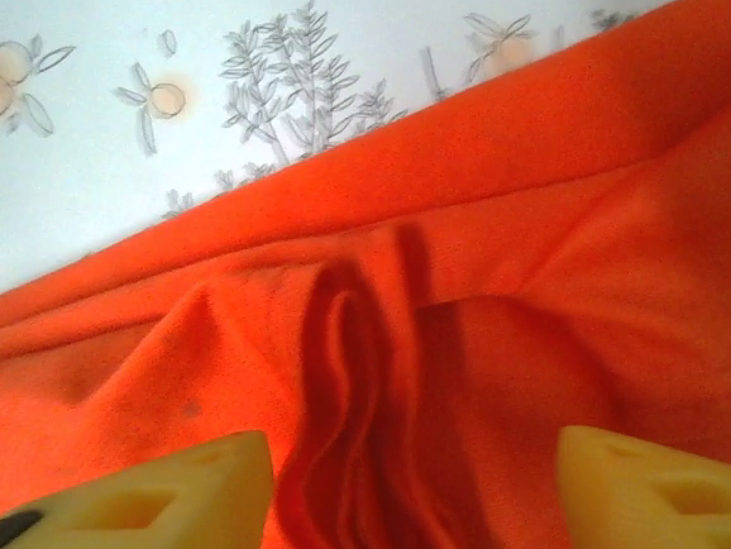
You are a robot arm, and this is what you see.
Question: Please report the left/right offset of the orange cloth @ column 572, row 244 from the gripper. Use cm. Roughly is fine.
Answer: Right: 4 cm.

Question: What's the depth to the orange cloth? Use cm. Roughly is fine.
Answer: 11 cm.

Question: How far is the orange cloth from the tool's pointing line, up or down, in the wrist camera image? Use cm. Roughly is fine.
Answer: Up: 3 cm.

